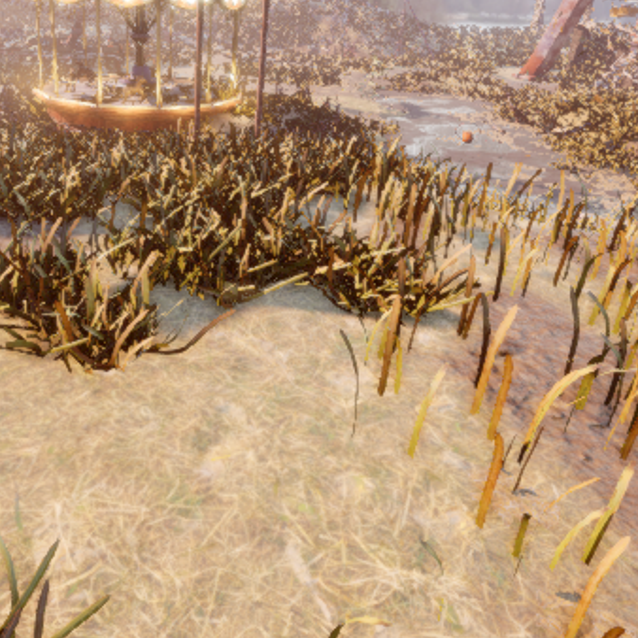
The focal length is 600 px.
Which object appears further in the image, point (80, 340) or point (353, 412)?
point (353, 412)

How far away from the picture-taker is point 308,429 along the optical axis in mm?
6096

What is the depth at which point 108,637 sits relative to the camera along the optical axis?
13.2 feet

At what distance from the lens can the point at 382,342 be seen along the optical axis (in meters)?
7.22

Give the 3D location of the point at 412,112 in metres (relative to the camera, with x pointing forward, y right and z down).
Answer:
(32.01, 4.81, -11.13)

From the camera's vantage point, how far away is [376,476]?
5707mm

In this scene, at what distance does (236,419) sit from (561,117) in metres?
29.2

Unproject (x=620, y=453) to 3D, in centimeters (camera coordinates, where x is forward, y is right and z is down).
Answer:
(660, 279, 121)

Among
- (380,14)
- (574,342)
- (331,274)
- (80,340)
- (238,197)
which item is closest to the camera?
(80,340)

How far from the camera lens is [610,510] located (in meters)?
5.08

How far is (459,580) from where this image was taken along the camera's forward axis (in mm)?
4951

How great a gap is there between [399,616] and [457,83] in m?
40.9

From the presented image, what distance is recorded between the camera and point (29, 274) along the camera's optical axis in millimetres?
7151

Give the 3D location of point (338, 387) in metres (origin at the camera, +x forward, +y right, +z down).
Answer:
(6.75, 0.15, 0.68)

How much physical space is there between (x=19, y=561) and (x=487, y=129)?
29108 mm

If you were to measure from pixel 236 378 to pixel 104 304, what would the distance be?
1621 mm

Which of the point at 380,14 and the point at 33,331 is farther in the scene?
the point at 380,14

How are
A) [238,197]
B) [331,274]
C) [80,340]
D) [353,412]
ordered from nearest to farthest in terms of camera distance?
1. [80,340]
2. [353,412]
3. [331,274]
4. [238,197]

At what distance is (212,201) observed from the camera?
32.5 feet

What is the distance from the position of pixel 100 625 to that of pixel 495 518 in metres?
3.20

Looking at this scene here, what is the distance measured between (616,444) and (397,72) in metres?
41.4

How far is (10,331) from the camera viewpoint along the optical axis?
6311mm

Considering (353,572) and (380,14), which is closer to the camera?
(353,572)
